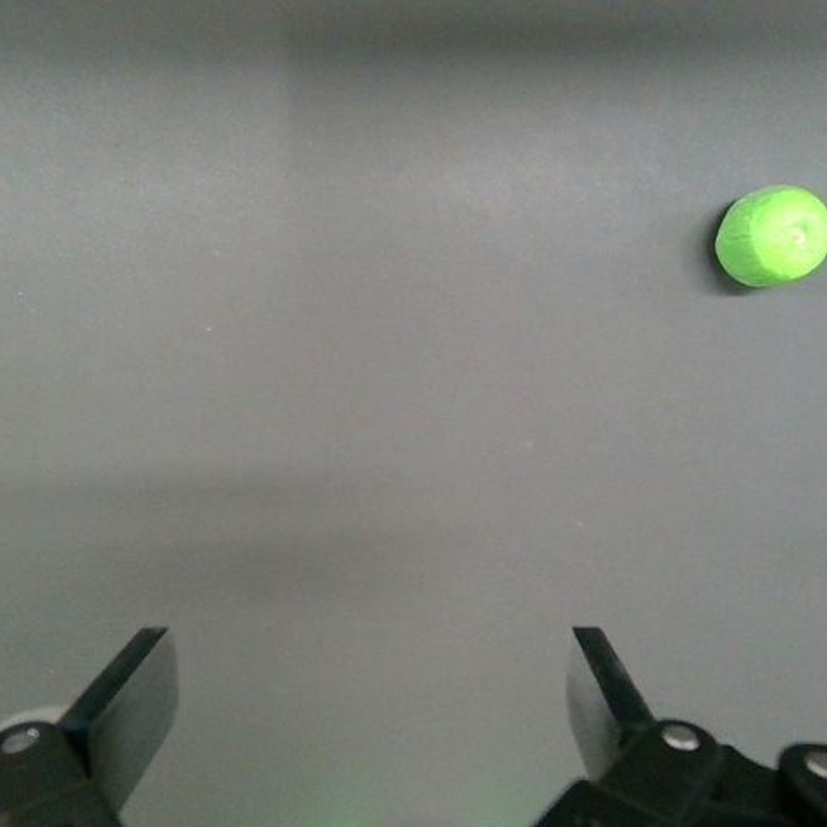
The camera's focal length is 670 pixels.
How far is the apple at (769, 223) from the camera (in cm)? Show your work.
True size ≈ 7.2 cm
Opposite edges: (760, 188), (785, 281)
Size in pixels = sqrt((785 - 760)^2 + (281 - 188)^2) = 96 px
Distance from the camera = focal length * true size / size in pixels = 670 * 7.2 / 96 = 50.2 cm
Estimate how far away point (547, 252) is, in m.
0.543
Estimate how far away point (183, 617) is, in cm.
61.3
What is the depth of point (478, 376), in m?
0.564
